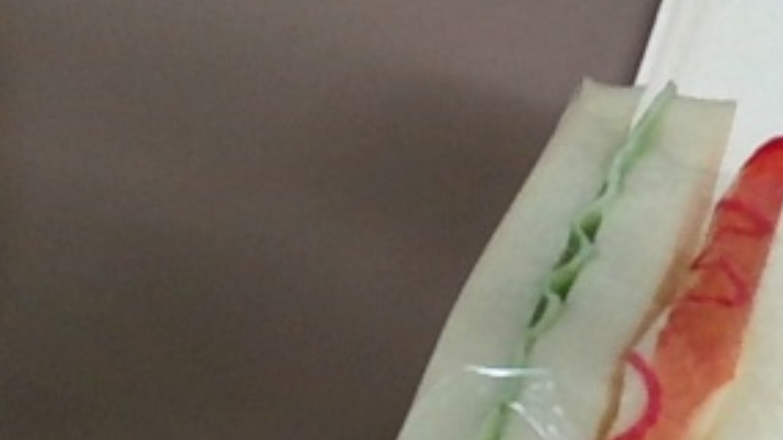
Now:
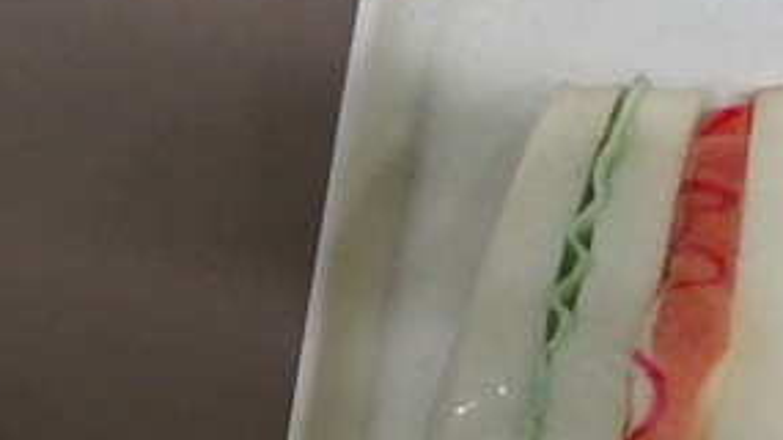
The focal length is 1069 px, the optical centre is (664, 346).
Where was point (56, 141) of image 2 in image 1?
[436, 101]
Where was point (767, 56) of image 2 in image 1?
out of view
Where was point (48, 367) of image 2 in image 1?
[406, 240]
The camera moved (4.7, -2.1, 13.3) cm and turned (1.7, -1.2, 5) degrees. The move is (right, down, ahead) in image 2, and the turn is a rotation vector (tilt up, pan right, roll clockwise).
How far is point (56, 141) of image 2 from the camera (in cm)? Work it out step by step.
In image 1: (436, 101)
Lens distortion: small
Corrected for the turn = (436, 101) rotated by (-1.7, 1.2, -5) degrees = (442, 155)
Disparity in x = 442 - 56 = 386 px
Pixels from centre = 442 - 664 = -222 px
Depth = (focal length * move right - pixels from centre * move ahead) / disparity = (1069 * 4.7 - (-222) * 13.3) / 386 = (5024.3 - (-2952.6)) / 386 = 7976.9 / 386 = 20.7 cm
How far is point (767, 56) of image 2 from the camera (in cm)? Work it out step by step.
In image 1: out of view, so can't triangulate
Depth: about 18.7 cm
